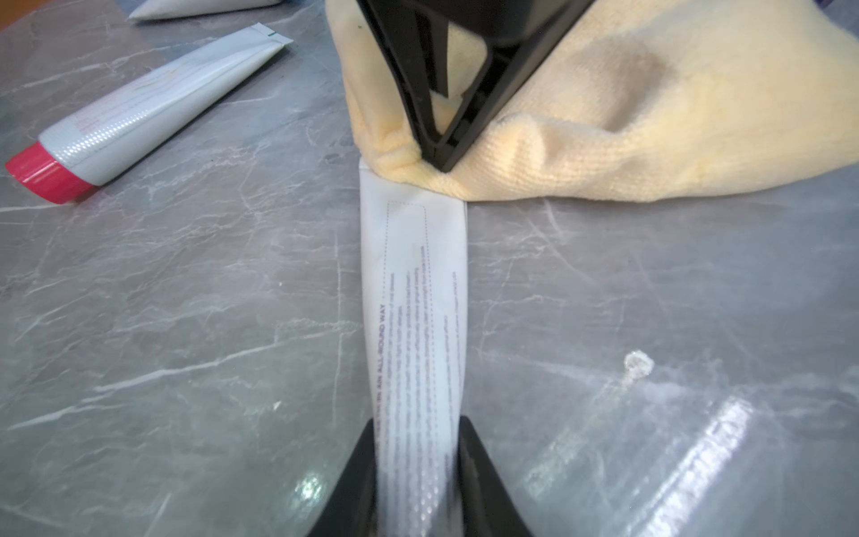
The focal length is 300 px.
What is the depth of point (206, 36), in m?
0.230
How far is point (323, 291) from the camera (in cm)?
12.8
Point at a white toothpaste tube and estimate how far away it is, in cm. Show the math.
Position in the image: (413, 301)
Endpoints: (366, 348), (465, 346)
Size in the image = √((465 − 366)² + (348 − 346)²) = 99 px
Real size ≈ 3.5 cm
Depth = focal length × real size ÷ size in the image = 300 × 3.5 ÷ 99 = 10.6 cm
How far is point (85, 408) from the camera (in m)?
0.125
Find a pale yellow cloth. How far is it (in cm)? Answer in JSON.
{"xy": [603, 139], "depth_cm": 10.3}
